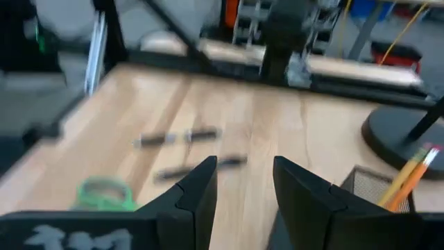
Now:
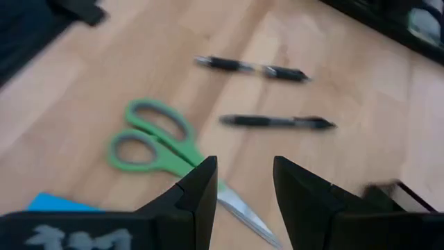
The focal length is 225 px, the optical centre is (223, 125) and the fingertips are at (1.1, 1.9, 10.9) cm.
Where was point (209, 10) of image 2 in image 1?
[140, 109]
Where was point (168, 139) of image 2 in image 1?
[110, 204]
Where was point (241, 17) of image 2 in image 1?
[164, 107]
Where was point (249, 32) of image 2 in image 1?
[171, 115]
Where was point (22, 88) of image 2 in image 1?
out of view
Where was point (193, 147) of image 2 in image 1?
[132, 204]
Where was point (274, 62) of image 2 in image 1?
[193, 128]
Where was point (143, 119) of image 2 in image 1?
[91, 195]
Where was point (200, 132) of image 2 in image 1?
[138, 193]
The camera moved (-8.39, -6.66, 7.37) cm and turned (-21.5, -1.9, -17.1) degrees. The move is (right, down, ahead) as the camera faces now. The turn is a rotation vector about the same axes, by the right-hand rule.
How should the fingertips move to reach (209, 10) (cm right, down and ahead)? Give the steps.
In image 1: (140, 109)
Lens distortion: small
With the camera's turn undone = (140, 109) rotated by (21.5, 1.9, 17.1) degrees = (161, -7)
Parallax in x = 161 - 209 = -48 px
Pixels from centre = 161 - 223 = -62 px
Depth = (focal length * move right - pixels from centre * move ahead) / parallax = (225 * (-8.39) - (-62) * 7.37) / (-48) = (-1887.75 - (-456.94)) / (-48) = -1430.81 / (-48) = 29.8 cm
Right of the camera = (x - centre x) * depth / focal length = (209 - 223) * 29.8 / 225 = -1.9 cm
Down from the camera = (y - centre y) * depth / focal length = (10 - 125) * 29.8 / 225 = -15.2 cm
Offset = (right, down, depth) - fingertips = (-1.9, -15.2, 29.8) - (1.1, 1.9, 10.9) = (-3.0, -17.1, 18.9) cm
Would the fingertips close on that exact spot? no
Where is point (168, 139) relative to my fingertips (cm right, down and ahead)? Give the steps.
In image 1: (110, 204)
Lens distortion: small
With the camera's turn undone = (110, 204) rotated by (21.5, 1.9, 17.1) degrees = (117, 84)
Parallax in y = 84 - 139 = -55 px
Pixels from centre = 84 - 125 = -41 px
Depth = (focal length * move down - pixels from centre * move ahead) / parallax = (225 * (-6.66) - (-41) * 7.37) / (-55) = (-1498.5 - (-302.17)) / (-55) = -1196.33 / (-55) = 21.8 cm
Right of the camera = (x - centre x) * depth / focal length = (168 - 223) * 21.8 / 225 = -5.3 cm
Down from the camera = (y - centre y) * depth / focal length = (139 - 125) * 21.8 / 225 = 1.4 cm
Offset = (right, down, depth) - fingertips = (-5.3, 1.4, 21.8) - (1.1, 1.9, 10.9) = (-6.4, -0.5, 10.9) cm
Would the fingertips close on that exact spot? no
